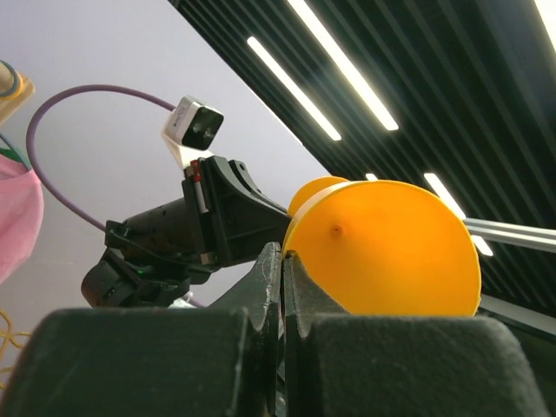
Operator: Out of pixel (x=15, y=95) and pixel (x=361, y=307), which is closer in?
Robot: Pixel (x=361, y=307).
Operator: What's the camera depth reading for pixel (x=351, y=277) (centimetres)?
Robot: 17.5 centimetres.
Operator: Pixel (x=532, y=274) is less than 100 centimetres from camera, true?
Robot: No.
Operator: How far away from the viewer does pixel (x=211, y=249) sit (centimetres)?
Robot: 30.0 centimetres.
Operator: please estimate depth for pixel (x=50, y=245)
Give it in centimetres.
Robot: 72.2 centimetres.
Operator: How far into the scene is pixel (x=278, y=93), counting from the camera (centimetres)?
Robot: 328.3 centimetres.
